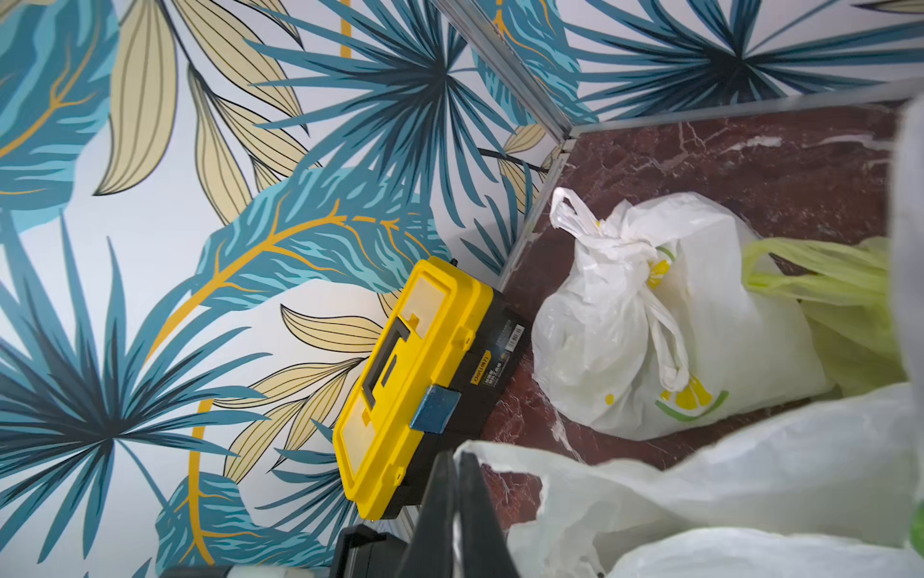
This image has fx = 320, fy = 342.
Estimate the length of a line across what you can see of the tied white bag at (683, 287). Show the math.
Actual size: about 21.7 cm
Edges: (678, 429), (687, 192)
Size in pixels = sqrt((687 - 678)^2 + (429 - 192)^2) = 237 px
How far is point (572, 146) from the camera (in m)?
0.653
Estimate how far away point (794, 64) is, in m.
0.368
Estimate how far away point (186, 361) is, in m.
0.471
